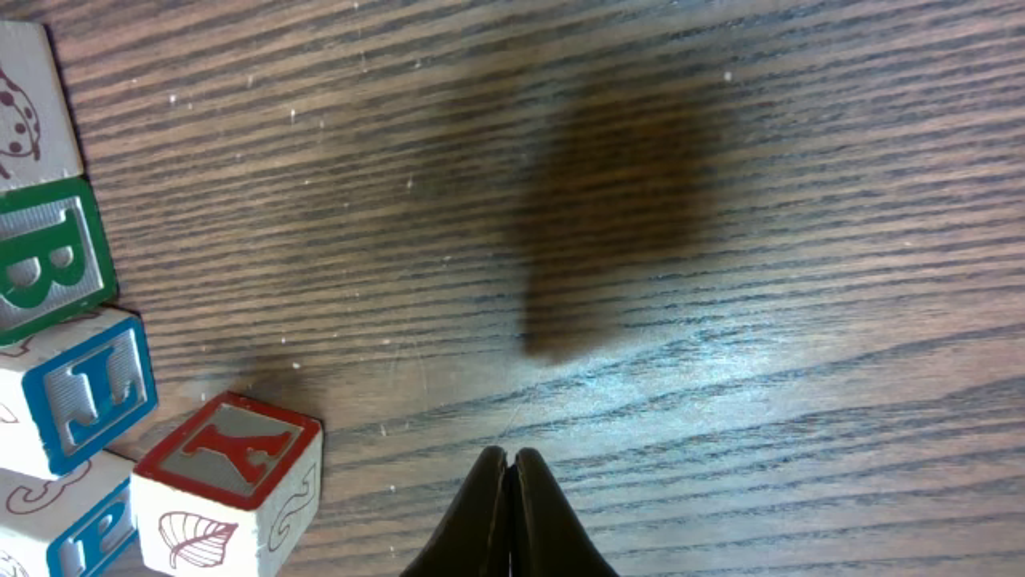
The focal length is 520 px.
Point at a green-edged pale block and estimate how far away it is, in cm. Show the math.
Pixel: (58, 281)
Opposite edges: (32, 188), (60, 321)
Span in pixels = √((60 - 32)² + (321 - 188)²) = 136 px
Physical span ≈ 2.9 cm
Depth = focal length × physical span / span in pixels = 520 × 2.9 / 136 = 11.1 cm
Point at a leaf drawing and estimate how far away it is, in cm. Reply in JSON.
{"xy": [197, 536], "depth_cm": 11.2}
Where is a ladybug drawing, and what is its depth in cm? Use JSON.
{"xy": [26, 146], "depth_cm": 10.3}
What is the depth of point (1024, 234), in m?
0.086
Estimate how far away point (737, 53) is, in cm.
8.4
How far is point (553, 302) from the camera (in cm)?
10.7
